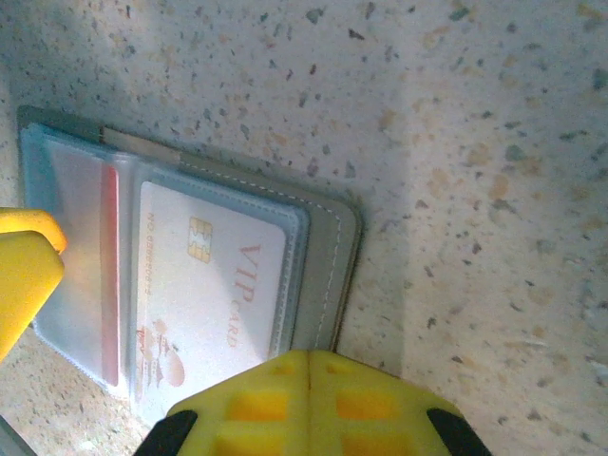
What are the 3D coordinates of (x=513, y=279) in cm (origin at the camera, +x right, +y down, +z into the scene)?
(3.9, 0.9, 7.0)

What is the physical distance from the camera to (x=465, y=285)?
0.245 feet

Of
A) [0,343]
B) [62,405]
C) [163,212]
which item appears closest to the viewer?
[0,343]

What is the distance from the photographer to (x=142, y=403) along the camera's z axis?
5.30 inches

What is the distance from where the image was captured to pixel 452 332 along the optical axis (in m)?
0.078

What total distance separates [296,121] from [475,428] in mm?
79

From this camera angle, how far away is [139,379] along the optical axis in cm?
13.3

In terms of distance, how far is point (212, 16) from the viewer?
0.100m

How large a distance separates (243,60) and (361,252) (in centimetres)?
5.8

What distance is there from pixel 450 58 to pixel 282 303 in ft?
0.213

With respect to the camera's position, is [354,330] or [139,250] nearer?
[354,330]

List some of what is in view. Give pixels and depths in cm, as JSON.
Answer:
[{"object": "card holder", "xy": [328, 257], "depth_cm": 8.8}, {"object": "VIP card", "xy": [219, 286], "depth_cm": 10.4}]

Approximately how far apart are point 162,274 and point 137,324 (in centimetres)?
2.6

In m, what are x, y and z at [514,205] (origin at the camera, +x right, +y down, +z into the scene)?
(0.038, -0.005, 0.068)

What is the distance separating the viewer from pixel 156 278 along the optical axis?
119 millimetres

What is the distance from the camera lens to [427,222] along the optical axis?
77mm

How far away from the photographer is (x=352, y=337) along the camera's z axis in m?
0.091

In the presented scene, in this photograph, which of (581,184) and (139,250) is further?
(139,250)
